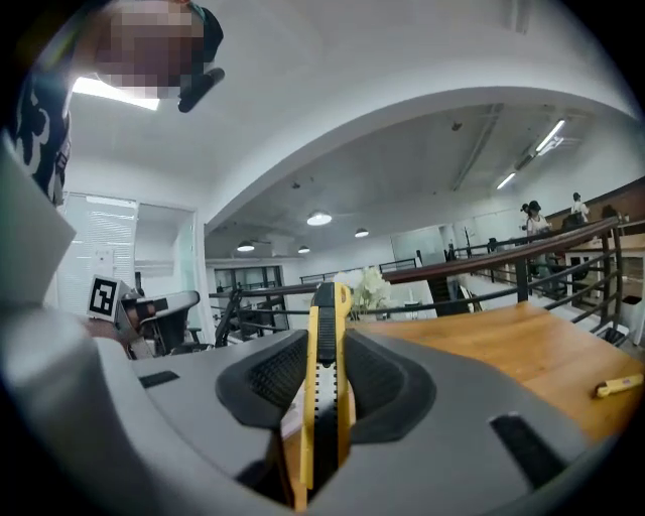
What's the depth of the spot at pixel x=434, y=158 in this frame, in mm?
3123
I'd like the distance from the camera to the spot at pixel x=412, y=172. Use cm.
379
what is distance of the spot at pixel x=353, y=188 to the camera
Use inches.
174
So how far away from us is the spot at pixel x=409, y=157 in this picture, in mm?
3143
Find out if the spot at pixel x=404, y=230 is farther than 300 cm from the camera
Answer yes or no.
yes
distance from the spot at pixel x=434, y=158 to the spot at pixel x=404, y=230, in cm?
297
